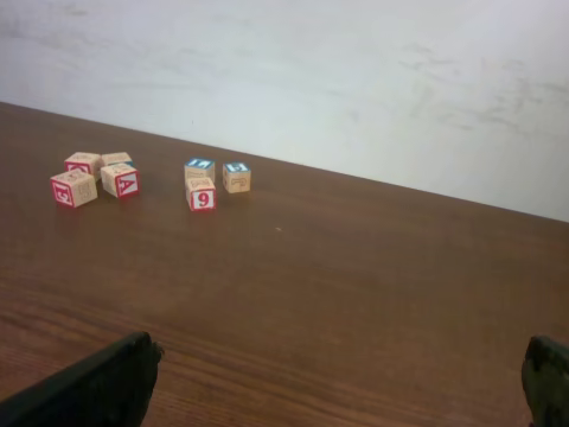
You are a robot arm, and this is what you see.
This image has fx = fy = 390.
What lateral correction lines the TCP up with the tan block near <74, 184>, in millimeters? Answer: 296 millimeters left
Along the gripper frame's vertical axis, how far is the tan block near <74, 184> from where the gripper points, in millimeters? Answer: 77 millimeters down
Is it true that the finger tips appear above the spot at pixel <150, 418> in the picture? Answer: yes
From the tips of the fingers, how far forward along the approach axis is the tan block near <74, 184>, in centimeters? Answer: 32.5 centimeters
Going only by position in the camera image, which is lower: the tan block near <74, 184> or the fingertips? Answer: the fingertips
